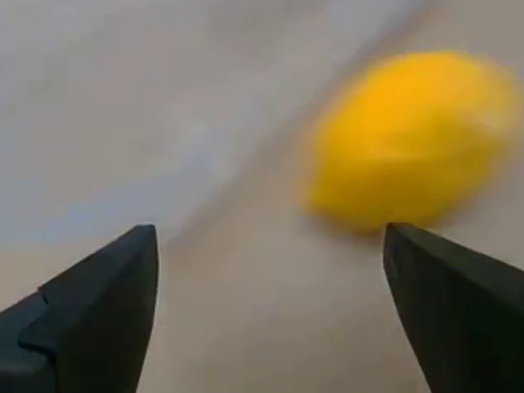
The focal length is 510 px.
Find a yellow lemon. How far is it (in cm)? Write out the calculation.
Location: (415, 135)
Edges: (351, 83), (467, 200)
Size in pixels = √((467 - 351)² + (200 - 83)²) = 165 px
Real size ≈ 5.0 cm
Distance from the camera = focal length × real size / size in pixels = 510 × 5.0 / 165 = 15.5 cm
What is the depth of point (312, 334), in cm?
16.8
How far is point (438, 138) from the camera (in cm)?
14.3
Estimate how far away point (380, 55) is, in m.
0.20
